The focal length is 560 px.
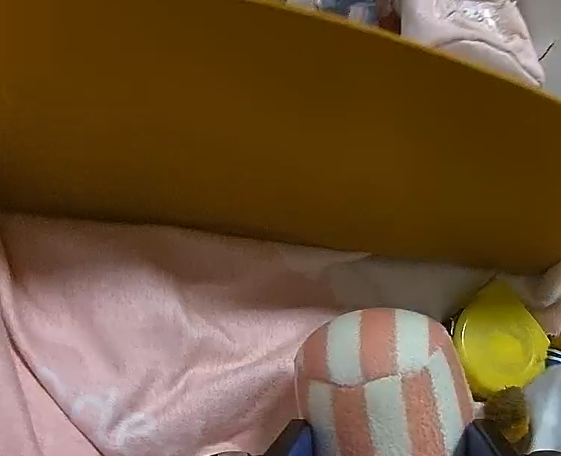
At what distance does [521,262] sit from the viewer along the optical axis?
0.879ft

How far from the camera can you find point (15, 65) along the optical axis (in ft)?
0.46

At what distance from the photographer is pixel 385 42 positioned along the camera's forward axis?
0.460 ft

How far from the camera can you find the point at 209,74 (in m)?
0.15

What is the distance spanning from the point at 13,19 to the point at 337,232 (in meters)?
0.15

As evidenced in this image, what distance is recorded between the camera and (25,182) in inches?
7.32

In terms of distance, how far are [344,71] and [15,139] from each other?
106 mm

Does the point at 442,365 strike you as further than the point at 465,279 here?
No

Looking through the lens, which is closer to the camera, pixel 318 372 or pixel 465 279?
pixel 318 372

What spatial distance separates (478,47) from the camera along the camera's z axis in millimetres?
267

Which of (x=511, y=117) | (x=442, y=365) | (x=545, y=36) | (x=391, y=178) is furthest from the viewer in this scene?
(x=545, y=36)

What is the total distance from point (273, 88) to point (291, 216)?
7.2cm

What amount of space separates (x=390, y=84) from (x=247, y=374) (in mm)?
113

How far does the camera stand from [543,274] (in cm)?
28.4

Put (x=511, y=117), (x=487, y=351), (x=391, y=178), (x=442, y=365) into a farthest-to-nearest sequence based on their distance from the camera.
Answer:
(x=487, y=351), (x=391, y=178), (x=511, y=117), (x=442, y=365)

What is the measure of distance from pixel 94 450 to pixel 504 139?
17.6 centimetres

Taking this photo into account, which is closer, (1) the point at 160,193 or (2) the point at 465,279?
(1) the point at 160,193

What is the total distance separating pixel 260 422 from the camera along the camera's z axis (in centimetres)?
19.6

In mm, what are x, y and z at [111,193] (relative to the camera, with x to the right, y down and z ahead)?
(-62, -14, 197)

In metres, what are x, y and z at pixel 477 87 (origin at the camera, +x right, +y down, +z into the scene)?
(0.056, -0.043, 0.154)

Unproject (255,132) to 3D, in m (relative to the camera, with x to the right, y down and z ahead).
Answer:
(-0.008, -0.030, 0.173)

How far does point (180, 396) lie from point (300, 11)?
13.2 centimetres

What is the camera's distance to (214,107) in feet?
0.53
